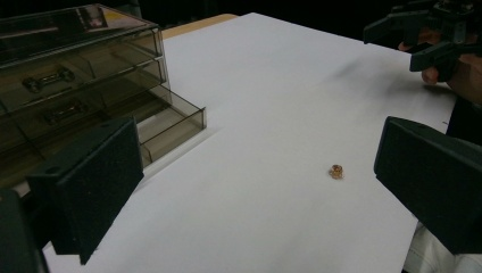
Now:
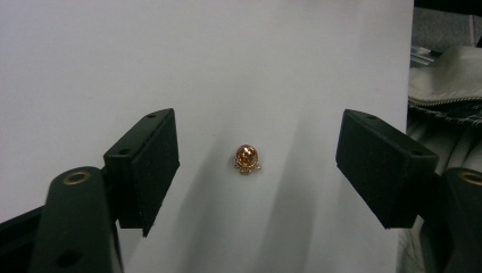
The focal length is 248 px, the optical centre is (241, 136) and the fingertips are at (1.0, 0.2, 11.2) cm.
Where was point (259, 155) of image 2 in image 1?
[343, 171]
